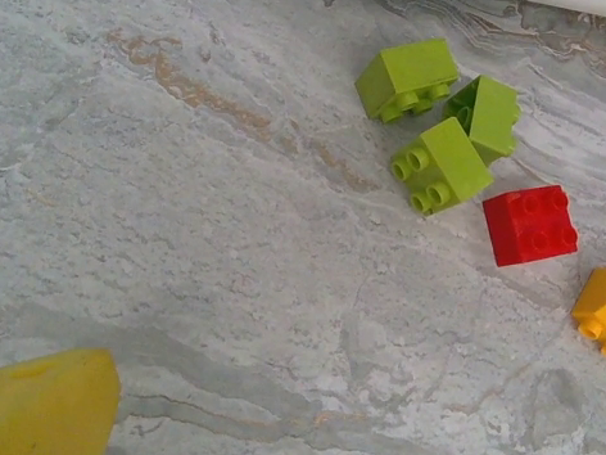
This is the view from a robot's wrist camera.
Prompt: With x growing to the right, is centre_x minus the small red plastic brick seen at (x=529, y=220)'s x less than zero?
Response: Yes.

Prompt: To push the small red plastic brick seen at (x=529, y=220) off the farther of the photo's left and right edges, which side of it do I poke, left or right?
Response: Right.

